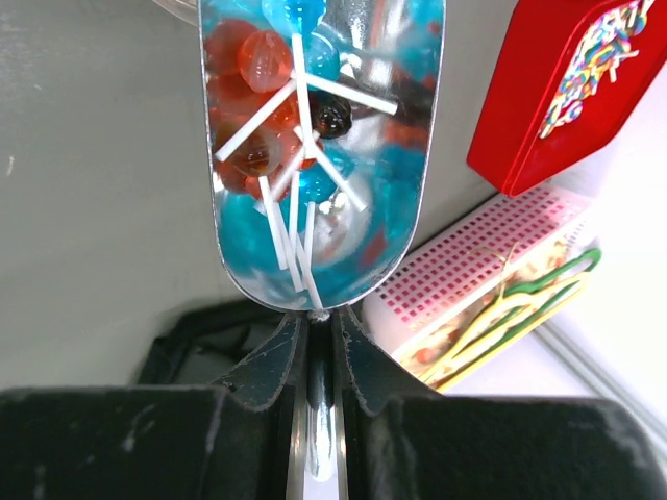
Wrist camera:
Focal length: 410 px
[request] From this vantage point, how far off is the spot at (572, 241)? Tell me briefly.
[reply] The depth is 55.3cm.
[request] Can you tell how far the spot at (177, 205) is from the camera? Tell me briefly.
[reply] Looks like 26.7cm.
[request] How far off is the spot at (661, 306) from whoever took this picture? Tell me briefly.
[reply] Somewhere near 54.8cm.
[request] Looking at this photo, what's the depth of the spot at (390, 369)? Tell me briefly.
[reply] Depth: 8.6cm.
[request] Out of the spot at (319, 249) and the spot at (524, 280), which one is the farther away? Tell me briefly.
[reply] The spot at (524, 280), by depth.
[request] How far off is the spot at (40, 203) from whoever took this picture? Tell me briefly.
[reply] 21.6cm, roughly.
